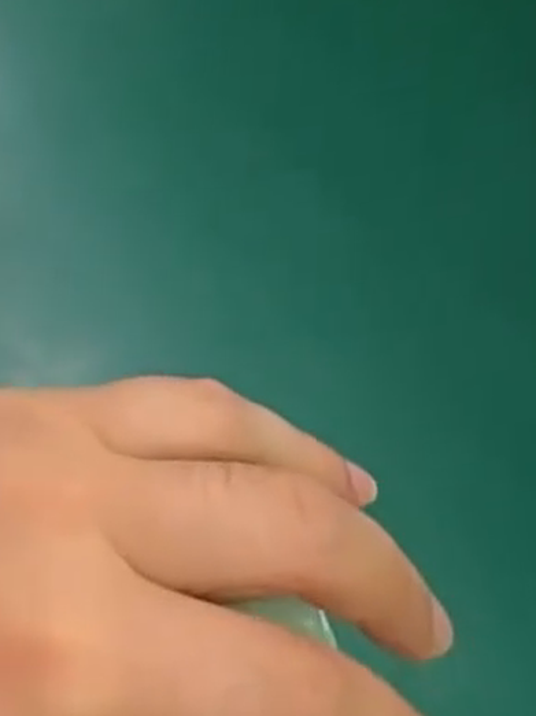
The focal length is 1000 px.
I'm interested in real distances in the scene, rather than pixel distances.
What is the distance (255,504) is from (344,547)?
1.6 cm

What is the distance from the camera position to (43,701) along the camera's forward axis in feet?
0.45

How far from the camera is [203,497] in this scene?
0.16m

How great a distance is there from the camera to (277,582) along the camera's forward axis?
0.533 feet

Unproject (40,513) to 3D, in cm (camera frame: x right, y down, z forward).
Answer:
(-3.5, 2.4, 15.0)

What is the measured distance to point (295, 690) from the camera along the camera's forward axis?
15.4cm

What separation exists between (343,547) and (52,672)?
52 millimetres

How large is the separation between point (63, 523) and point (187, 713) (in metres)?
0.03

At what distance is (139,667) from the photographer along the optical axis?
145mm

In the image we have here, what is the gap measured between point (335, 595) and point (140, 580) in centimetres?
3.4

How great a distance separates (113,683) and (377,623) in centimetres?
5.8

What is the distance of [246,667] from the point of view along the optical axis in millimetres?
152

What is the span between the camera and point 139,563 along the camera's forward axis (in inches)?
6.09

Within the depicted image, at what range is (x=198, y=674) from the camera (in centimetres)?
14.9

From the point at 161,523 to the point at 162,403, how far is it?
0.03m

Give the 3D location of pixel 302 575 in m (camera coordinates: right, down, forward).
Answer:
(0.005, 0.034, 0.163)

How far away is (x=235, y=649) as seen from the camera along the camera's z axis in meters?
0.15

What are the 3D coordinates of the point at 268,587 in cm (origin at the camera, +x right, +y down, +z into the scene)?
(0.0, 3.6, 16.3)
